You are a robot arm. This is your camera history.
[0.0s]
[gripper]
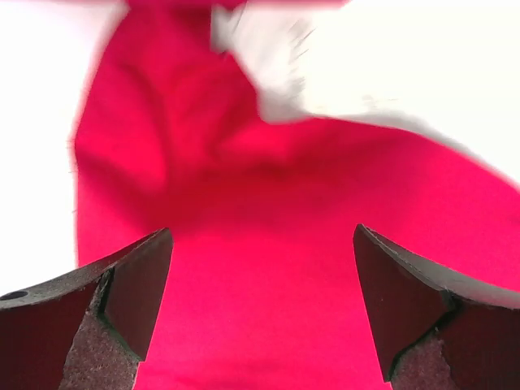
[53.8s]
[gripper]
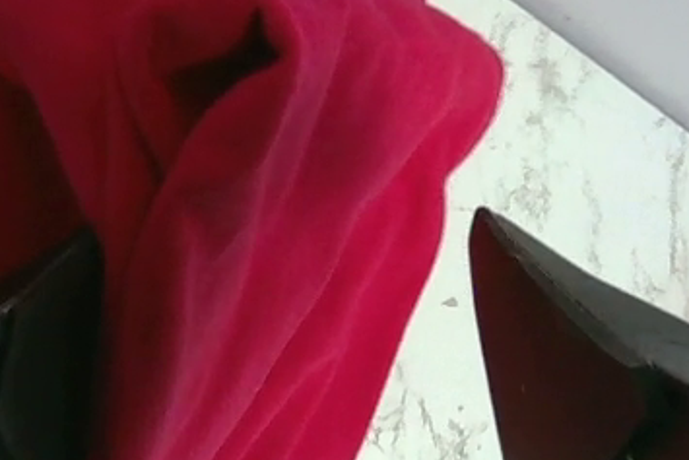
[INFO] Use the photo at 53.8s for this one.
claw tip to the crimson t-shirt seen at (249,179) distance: 35 mm
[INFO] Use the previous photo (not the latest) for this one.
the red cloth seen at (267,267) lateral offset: Right: 4 mm
